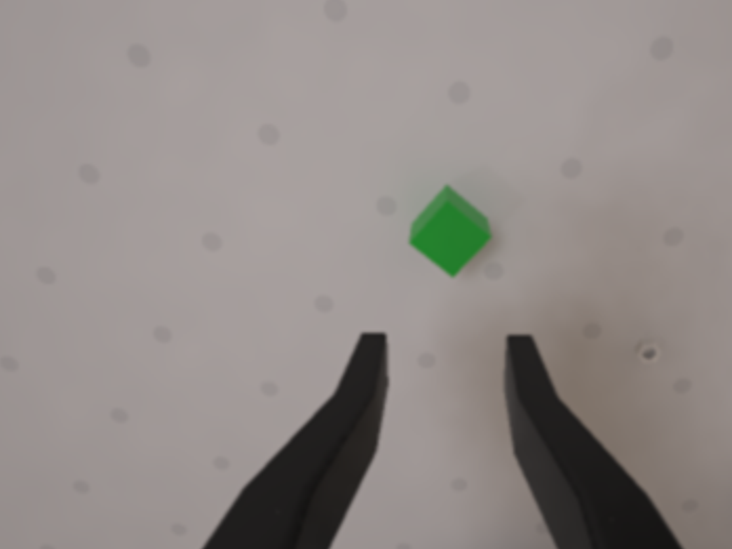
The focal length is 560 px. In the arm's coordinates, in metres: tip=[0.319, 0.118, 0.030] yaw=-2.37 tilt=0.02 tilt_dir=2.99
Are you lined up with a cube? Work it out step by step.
Cube: at (449, 232)
Where the gripper would land: (444, 244)
Error right in the picture: about 0.001 m
Error up in the picture: about 0.004 m
Picture right, in the arm's axes = (cos(yaw), sin(yaw)) = (cos(-2.37), sin(-2.37)) = (-0.717, -0.697)
Picture up, in the arm's axes = (-sin(yaw), cos(yaw)) = (0.697, -0.717)
Move = error right * picture right + error up * picture up = 0.001 * (-0.717, -0.697) + 0.004 * (0.697, -0.717) = (0.002, -0.004) m
Goal = tip + move = (0.319, 0.118) + (0.002, -0.004) = (0.321, 0.114) m
Length of the move = sqrt(0.002^2 + (-0.004)^2) = 0.004 m
Lined up (within 0.02 m)? 0.004 < 0.02, so yes
